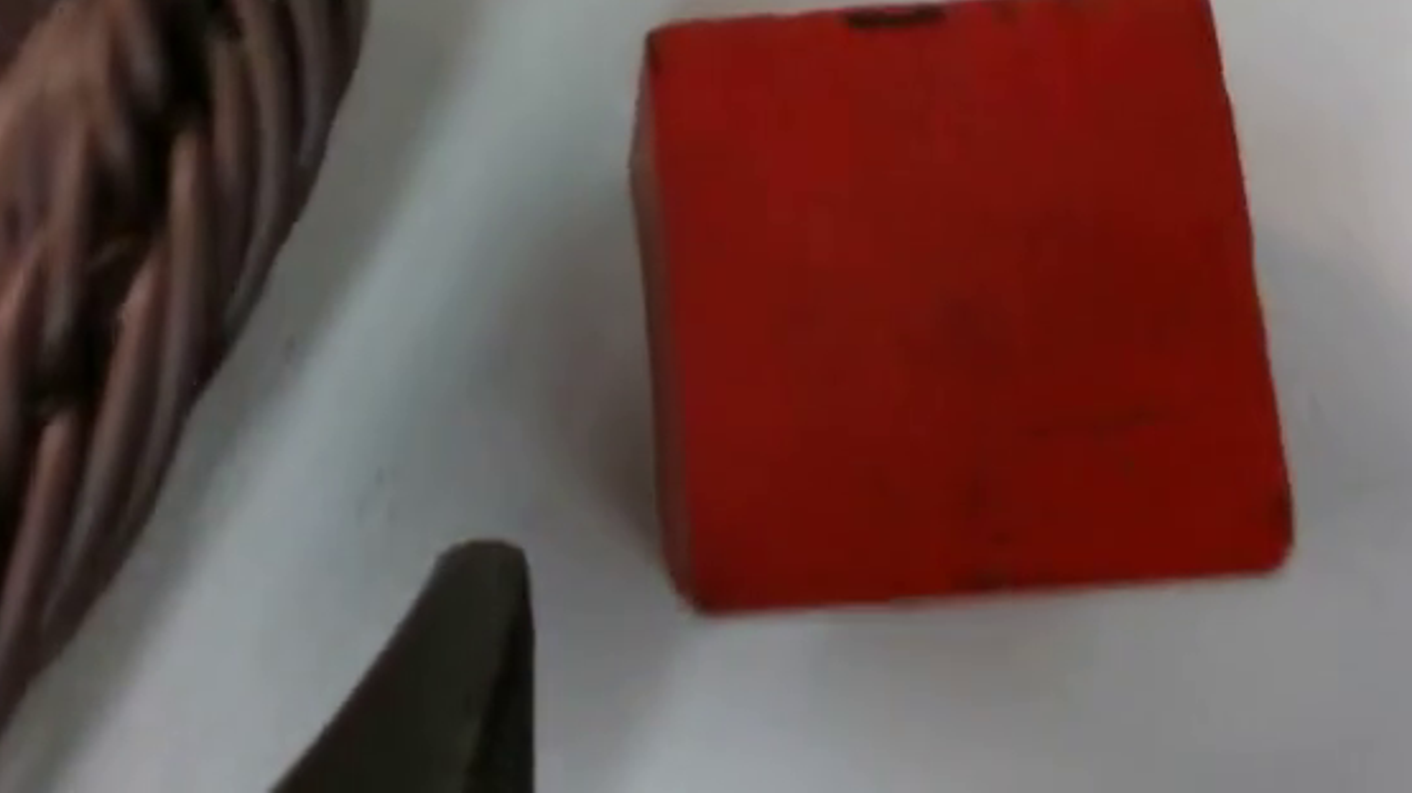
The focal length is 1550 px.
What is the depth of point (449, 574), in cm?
10.8
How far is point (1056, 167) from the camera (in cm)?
13.1
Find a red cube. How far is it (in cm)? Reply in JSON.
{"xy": [957, 335], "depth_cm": 12.8}
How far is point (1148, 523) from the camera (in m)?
0.125
